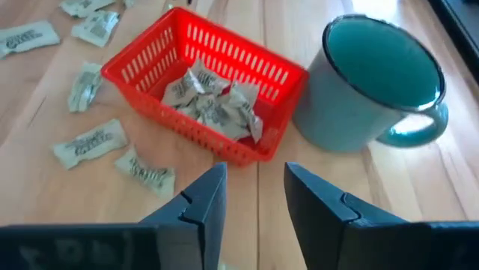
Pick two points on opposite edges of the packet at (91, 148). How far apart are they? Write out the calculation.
Actual size: about 2.5 cm
Edge pixels: (85, 133), (96, 158)
Size in the image = sqrt((96 - 85)^2 + (158 - 133)^2) = 27 px
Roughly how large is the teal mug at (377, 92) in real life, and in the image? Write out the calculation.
Actual size: about 13.1 cm
Edge pixels: (308, 70), (447, 115)
Size in the image = sqrt((447 - 308)^2 + (115 - 70)^2) = 146 px
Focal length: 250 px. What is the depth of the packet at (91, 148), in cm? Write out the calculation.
Distance from the camera = focal length * actual size / size in the image = 250 * 2.5 / 27 = 23.1 cm
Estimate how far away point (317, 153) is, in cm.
26.1
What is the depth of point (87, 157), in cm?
20.8
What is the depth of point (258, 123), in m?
0.248
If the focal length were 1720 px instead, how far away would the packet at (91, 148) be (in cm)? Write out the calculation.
Distance from the camera = focal length * actual size / size in the image = 1720 * 2.5 / 27 = 159.3 cm
